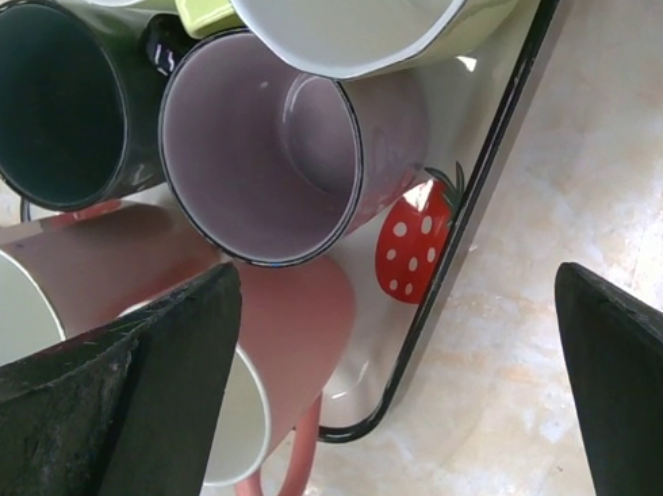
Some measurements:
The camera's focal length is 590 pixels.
The cups seen at (260, 143) sits on which side of the fingers, left or right? I'm going with left.
Along the gripper's pointing direction, would the cups seen at (260, 143) lie beyond a 8 cm advance? True or false? true
